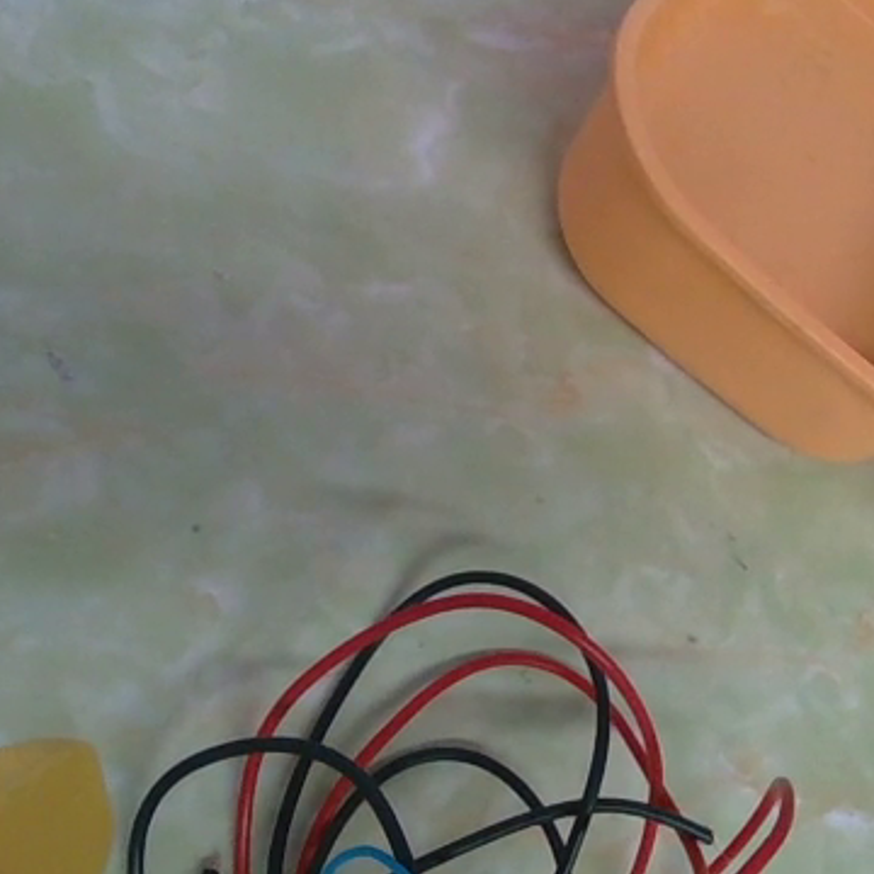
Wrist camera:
**How far are the gripper fingertips from the orange bin near <846, 163> in inches?**
Distance from the fingertips to the orange bin near <846, 163>: 12.4 in.

